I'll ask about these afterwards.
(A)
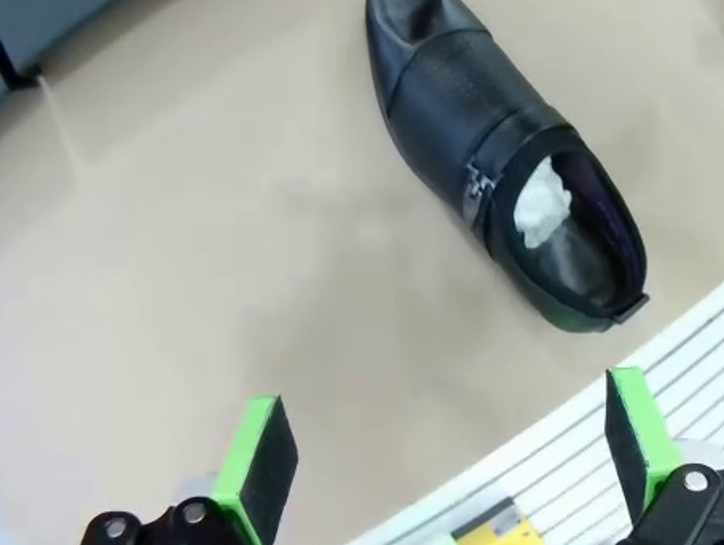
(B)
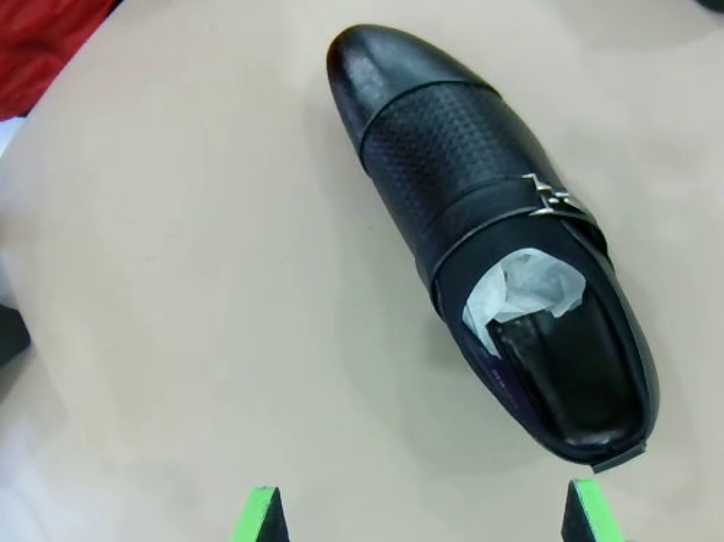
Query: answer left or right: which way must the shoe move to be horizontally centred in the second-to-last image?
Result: left
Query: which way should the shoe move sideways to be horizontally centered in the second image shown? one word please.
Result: left
